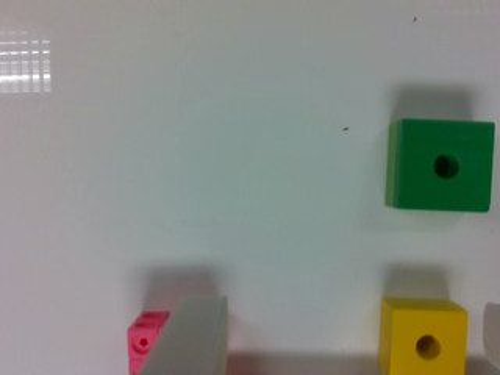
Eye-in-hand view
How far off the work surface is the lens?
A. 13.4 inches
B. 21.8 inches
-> A
